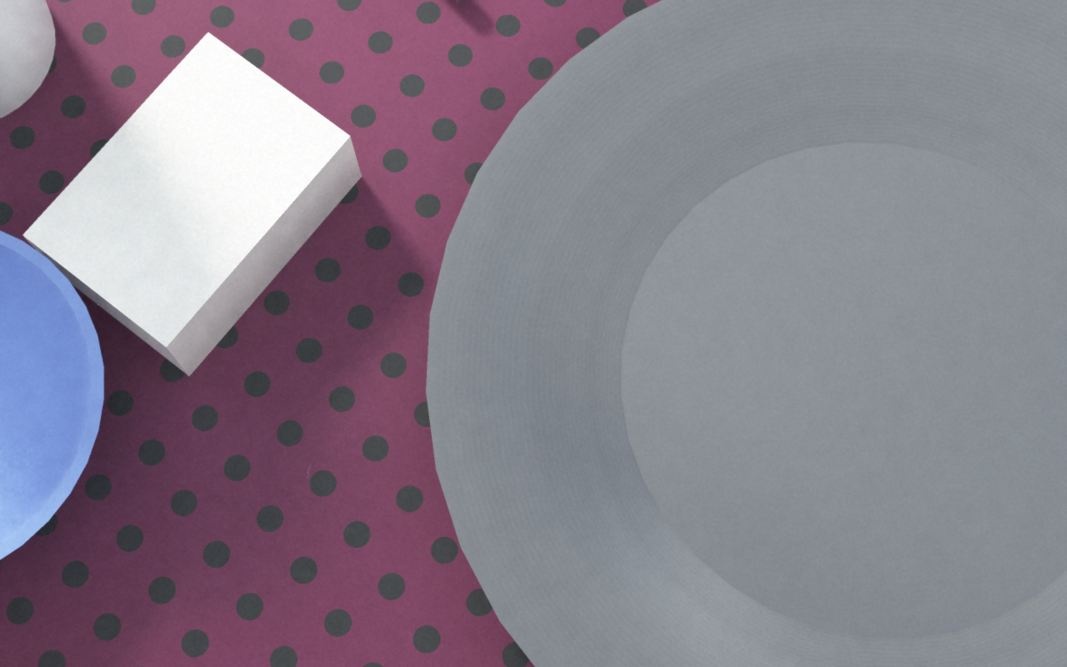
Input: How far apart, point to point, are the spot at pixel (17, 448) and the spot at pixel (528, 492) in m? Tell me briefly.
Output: Just about 0.127 m.
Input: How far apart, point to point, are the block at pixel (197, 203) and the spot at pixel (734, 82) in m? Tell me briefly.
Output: Just about 0.139 m.
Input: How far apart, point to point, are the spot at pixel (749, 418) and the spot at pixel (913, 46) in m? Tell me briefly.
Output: Just about 0.107 m.
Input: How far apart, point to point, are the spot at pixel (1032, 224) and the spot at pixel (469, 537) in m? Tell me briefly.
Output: Just about 0.165 m.
